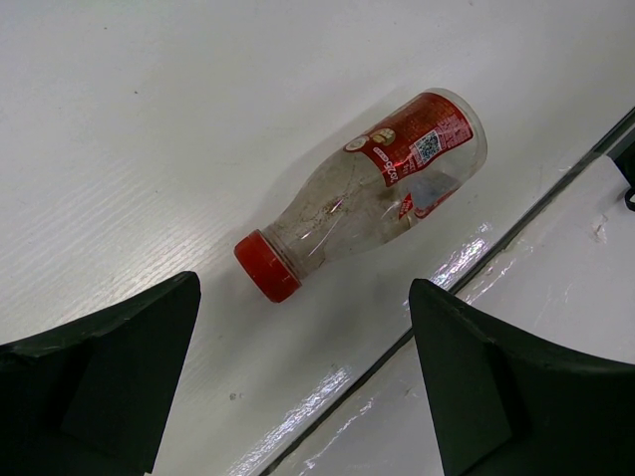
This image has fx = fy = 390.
Give me the range from the camera to the point at [347, 118]. (in m) -> 0.250
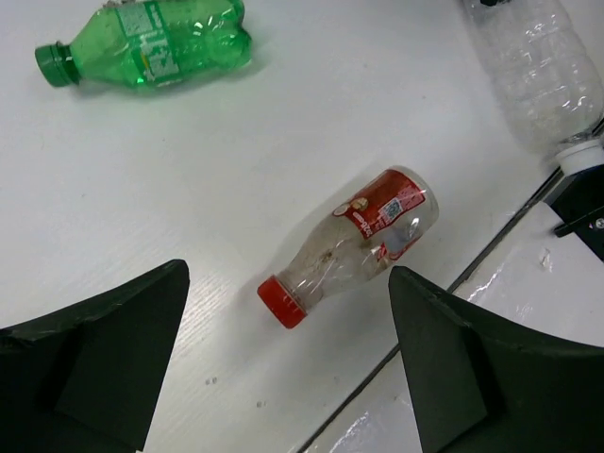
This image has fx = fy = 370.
Give me the range from the camera to the point at [314, 229]. (in m) -> 0.284
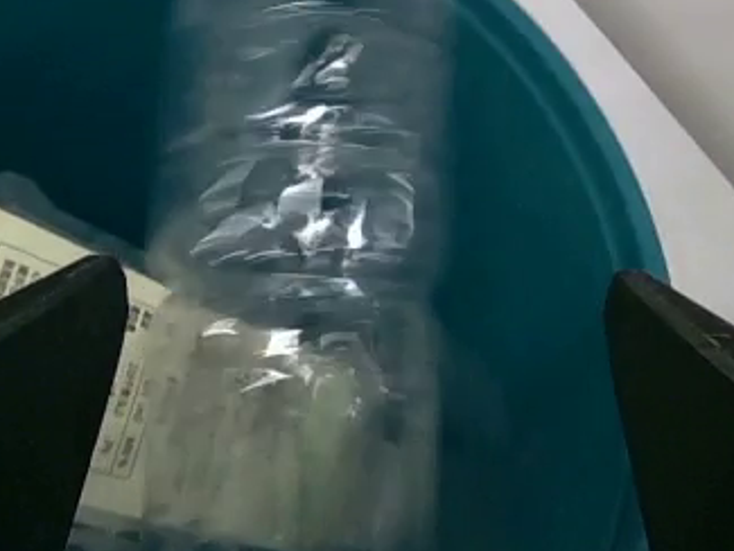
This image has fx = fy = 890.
Give me the range from the camera to the point at [75, 188]. (in m) -> 0.315
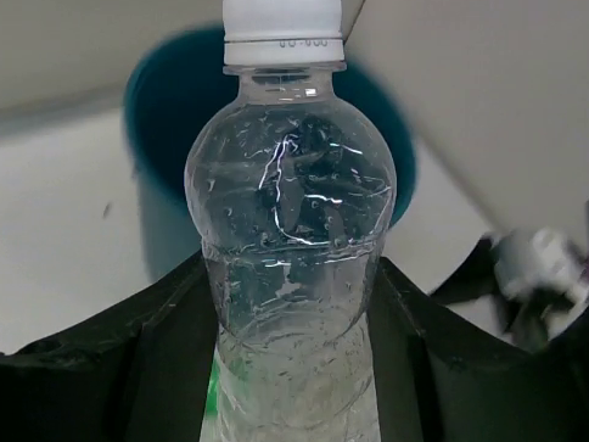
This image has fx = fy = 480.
Give me the range from the camera to the point at [494, 225]. (in m) -> 0.793
